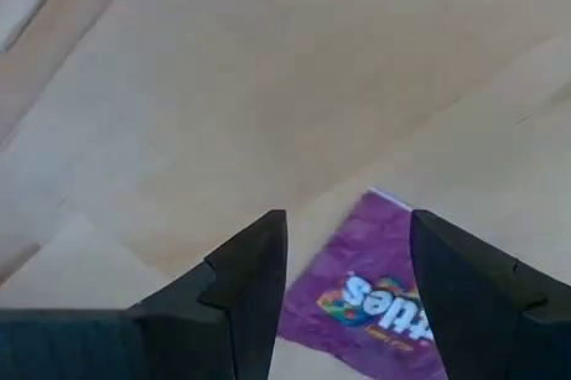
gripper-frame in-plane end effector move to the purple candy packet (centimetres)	0.4 right, 5.1 down
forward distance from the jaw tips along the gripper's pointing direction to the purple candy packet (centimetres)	2.5
